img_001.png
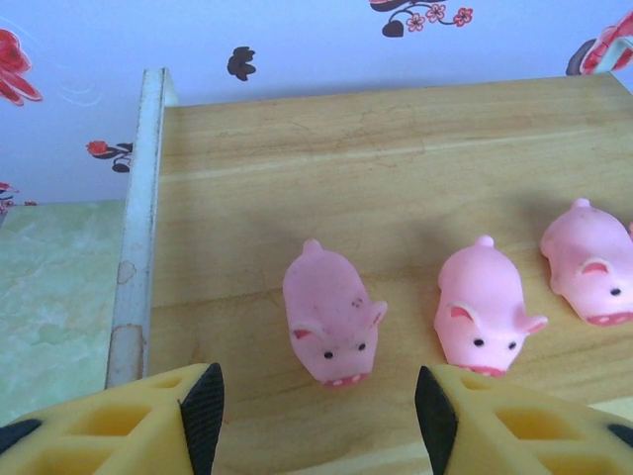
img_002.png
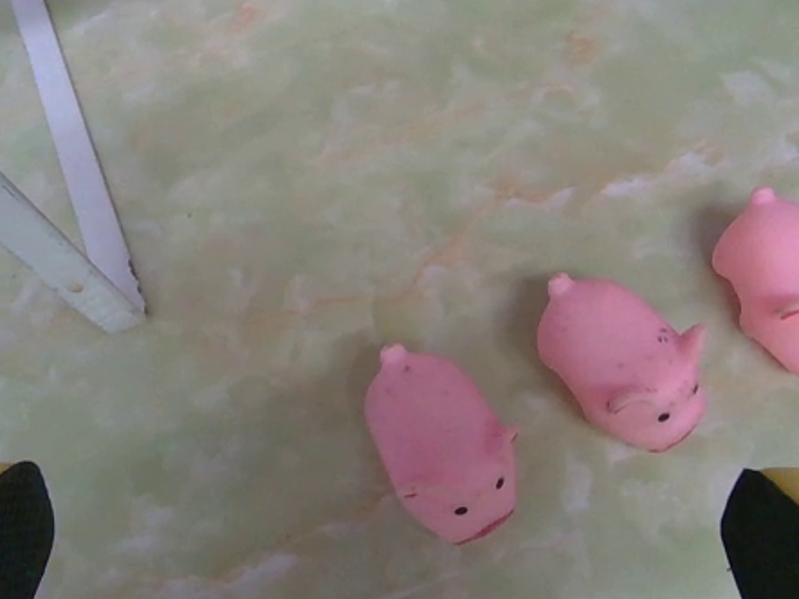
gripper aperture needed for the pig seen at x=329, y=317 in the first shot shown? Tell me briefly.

It's about 1.3 inches across.

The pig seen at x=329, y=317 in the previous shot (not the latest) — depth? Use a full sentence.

The camera is 4.9 inches from the pig seen at x=329, y=317 in the previous shot (not the latest).

